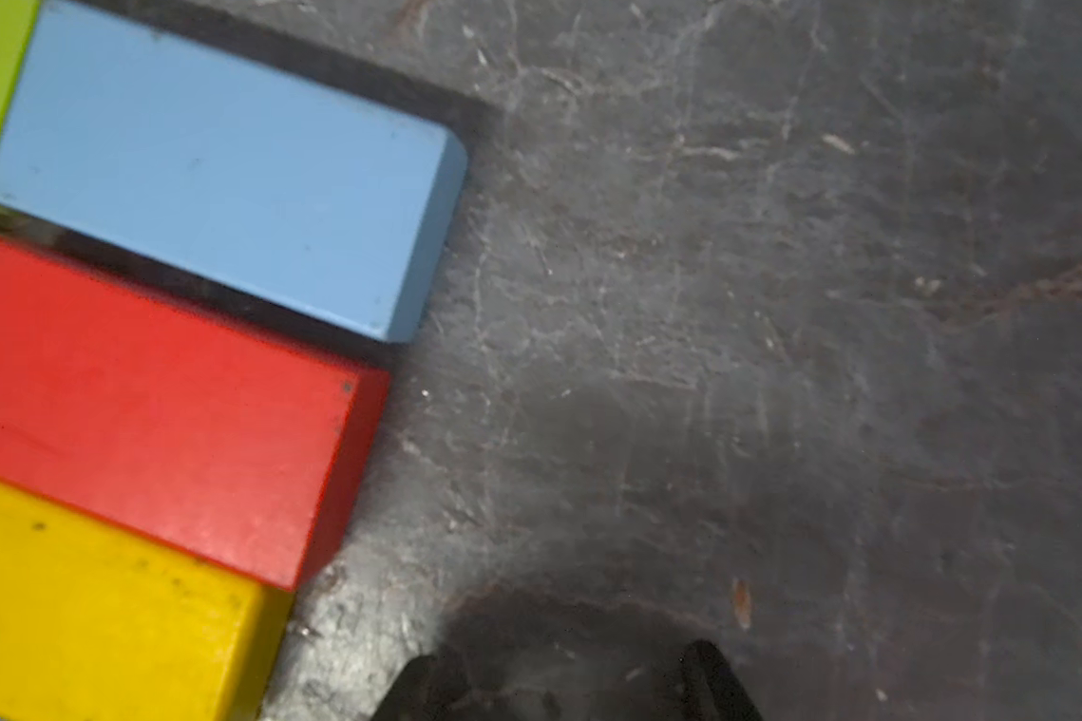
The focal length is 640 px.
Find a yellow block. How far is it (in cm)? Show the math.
Pixel: (14, 603)
Opposite edges: (11, 720), (90, 518)
Size in the image = √((90 − 11)² + (720 − 518)²) = 217 px
True size ≈ 2.9 cm
Distance = focal length × true size ÷ size in the image = 640 × 2.9 ÷ 217 = 8.6 cm
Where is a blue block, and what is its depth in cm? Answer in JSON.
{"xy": [248, 176], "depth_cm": 8.7}
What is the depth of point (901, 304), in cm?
9.7
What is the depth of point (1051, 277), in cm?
9.7
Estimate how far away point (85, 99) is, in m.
0.088
